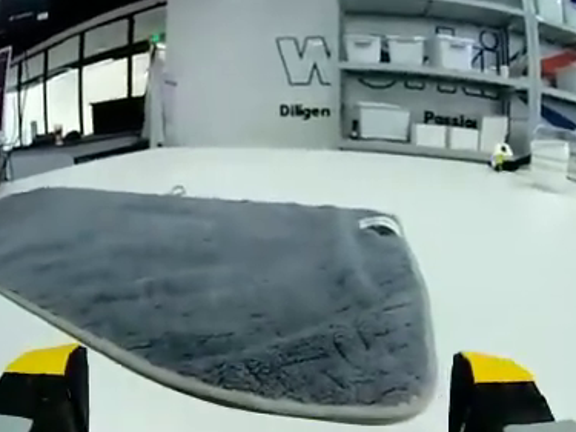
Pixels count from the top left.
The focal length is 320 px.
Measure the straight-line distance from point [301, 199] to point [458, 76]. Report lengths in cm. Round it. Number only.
196
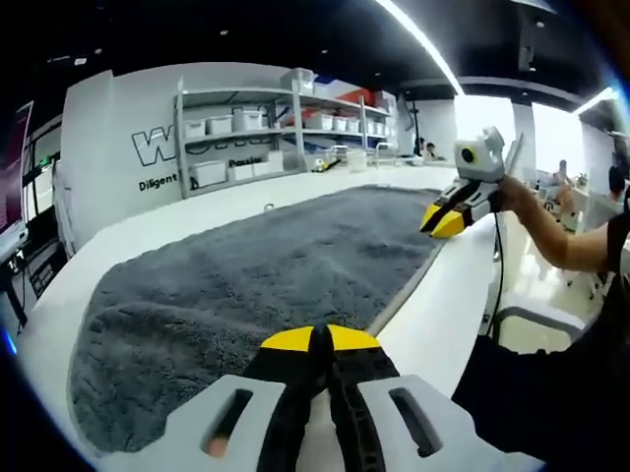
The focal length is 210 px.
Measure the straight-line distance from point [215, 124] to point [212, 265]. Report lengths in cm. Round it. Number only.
234
